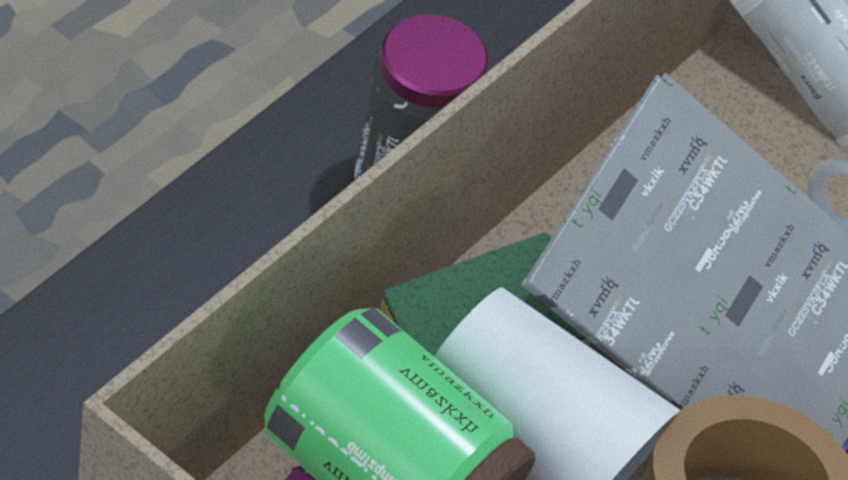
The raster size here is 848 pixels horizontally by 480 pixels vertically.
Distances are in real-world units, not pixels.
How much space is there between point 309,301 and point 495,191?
0.183 m

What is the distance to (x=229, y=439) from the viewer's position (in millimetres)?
1386

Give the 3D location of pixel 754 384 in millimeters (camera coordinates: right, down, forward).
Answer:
(179, 78, 1373)

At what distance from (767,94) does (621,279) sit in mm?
335

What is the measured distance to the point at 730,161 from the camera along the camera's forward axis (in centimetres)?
137.5

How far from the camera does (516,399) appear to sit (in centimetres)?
127.8

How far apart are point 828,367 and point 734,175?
0.120 meters

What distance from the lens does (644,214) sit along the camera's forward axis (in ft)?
4.430

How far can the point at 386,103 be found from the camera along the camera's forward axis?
145.6cm

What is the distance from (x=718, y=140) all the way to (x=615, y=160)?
2.57 inches

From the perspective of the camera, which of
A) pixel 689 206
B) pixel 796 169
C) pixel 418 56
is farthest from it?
pixel 796 169

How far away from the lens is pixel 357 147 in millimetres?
1562

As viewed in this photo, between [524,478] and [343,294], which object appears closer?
[524,478]

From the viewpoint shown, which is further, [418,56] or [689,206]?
[418,56]

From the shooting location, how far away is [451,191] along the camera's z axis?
4.701ft

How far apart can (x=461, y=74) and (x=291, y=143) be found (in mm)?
154

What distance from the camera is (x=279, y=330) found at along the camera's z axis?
1347 millimetres

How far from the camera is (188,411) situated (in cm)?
131.2

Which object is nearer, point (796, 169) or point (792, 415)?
point (792, 415)

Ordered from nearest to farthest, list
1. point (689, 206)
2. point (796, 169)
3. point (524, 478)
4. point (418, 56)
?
1. point (524, 478)
2. point (689, 206)
3. point (418, 56)
4. point (796, 169)

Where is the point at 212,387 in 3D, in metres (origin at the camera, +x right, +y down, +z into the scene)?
(-0.110, 0.077, 1.319)

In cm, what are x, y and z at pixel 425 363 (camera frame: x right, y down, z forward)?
(0.1, 6.1, 125.0)

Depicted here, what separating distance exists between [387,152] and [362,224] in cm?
13.9
